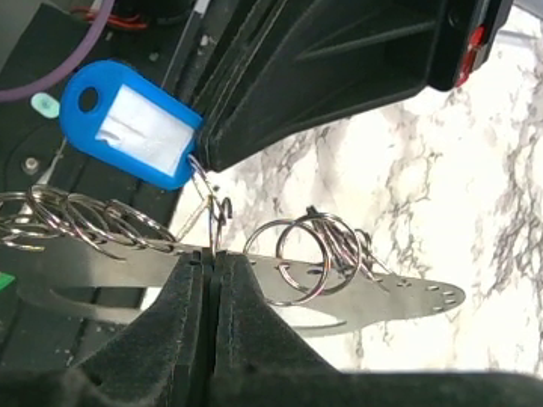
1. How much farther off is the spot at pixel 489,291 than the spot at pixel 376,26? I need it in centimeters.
35.9 centimetres.
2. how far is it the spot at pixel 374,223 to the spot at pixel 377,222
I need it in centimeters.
0.4 centimetres.
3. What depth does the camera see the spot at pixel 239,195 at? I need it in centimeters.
47.0 centimetres.
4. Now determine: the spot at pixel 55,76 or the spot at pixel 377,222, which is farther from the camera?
The spot at pixel 377,222.
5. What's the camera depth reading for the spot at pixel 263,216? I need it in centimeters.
47.2 centimetres.
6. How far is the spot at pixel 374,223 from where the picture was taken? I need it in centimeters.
51.0 centimetres.
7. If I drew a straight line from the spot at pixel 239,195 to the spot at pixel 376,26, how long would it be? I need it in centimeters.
30.6 centimetres.
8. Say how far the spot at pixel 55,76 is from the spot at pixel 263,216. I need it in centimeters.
18.9 centimetres.
